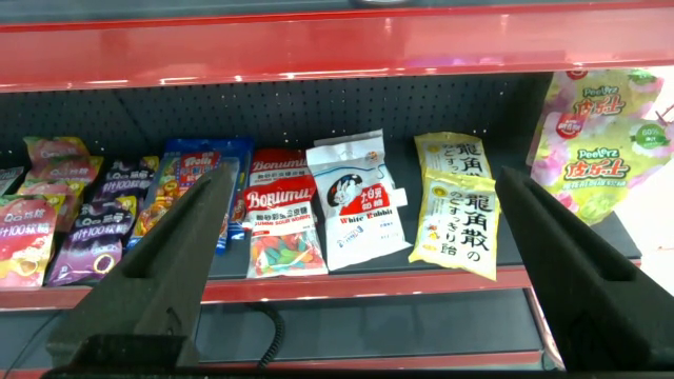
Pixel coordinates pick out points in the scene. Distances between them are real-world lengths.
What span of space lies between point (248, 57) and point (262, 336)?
0.793m

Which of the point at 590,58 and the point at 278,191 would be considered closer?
the point at 590,58

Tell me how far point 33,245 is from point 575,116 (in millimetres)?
848

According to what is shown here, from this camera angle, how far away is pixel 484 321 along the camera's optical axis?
87.1 centimetres

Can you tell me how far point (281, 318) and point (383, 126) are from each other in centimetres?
54.1

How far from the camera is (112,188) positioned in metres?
0.638

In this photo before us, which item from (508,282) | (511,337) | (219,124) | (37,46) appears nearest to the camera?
(37,46)

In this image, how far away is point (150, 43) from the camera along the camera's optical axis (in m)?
0.210

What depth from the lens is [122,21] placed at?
0.204 m

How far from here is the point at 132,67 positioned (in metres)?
0.216

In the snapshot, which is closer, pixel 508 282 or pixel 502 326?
pixel 508 282

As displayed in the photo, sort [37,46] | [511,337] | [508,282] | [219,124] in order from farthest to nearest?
[511,337] > [219,124] > [508,282] > [37,46]

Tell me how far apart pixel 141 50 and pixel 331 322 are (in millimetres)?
792

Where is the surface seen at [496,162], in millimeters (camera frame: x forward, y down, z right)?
(661, -54, 308)

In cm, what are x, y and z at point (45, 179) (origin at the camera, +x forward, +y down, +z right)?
(64.8, -2.2, -53.9)

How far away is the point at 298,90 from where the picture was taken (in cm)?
60.7

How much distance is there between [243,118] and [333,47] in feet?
1.543

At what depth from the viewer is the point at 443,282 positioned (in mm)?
549

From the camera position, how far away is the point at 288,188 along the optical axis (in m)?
0.585

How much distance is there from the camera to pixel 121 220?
59.7 centimetres

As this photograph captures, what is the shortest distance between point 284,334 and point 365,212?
0.469 metres

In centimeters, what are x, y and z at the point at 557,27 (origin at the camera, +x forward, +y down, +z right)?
(21.7, -10.2, 14.0)

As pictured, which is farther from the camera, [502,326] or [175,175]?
[502,326]
